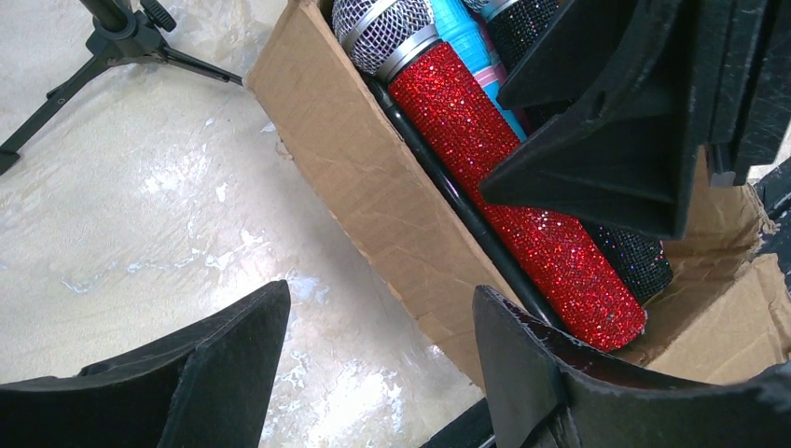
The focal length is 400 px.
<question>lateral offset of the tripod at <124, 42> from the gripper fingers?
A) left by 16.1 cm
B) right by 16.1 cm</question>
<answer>A) left by 16.1 cm</answer>
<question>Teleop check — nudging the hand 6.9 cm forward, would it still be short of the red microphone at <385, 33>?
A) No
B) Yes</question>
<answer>B) Yes</answer>
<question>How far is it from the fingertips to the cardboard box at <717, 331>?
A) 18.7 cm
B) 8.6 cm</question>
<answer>A) 18.7 cm</answer>
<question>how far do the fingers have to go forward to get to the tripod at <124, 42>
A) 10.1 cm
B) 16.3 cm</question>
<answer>B) 16.3 cm</answer>
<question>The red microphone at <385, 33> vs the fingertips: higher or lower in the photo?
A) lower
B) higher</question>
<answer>B) higher</answer>
